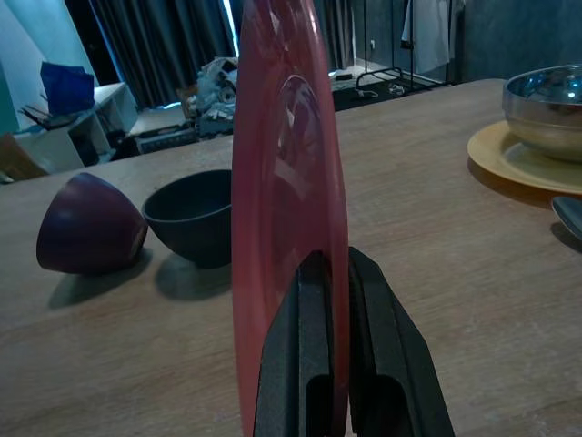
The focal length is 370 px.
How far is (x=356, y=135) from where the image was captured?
0.528 m

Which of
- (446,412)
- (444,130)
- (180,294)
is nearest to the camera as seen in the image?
(446,412)

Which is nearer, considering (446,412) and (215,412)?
(446,412)

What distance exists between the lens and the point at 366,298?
76 millimetres

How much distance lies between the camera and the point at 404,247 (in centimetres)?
28.7

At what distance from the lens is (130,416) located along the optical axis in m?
0.202

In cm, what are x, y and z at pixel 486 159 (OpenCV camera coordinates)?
(19.0, -5.2, 36.1)

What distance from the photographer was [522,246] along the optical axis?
26.2cm

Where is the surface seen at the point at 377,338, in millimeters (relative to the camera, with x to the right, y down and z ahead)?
(16, 23, 68)

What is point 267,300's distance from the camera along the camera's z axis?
0.618 feet

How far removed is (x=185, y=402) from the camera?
20.3cm

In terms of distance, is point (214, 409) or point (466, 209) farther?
point (466, 209)

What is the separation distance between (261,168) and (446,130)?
37.8cm

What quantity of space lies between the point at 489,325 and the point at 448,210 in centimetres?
12.8

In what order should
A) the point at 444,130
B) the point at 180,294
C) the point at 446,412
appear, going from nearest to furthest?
1. the point at 446,412
2. the point at 180,294
3. the point at 444,130

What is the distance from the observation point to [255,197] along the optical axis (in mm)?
197

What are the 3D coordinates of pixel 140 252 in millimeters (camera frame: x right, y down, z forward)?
(-140, 37, 347)

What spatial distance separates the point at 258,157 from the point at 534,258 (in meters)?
0.199

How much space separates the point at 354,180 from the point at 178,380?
265 millimetres

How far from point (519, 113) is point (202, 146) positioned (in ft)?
1.481

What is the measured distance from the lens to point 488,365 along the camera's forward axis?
19.0 cm

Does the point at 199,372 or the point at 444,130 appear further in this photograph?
the point at 444,130

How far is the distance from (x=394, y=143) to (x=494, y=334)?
316 mm
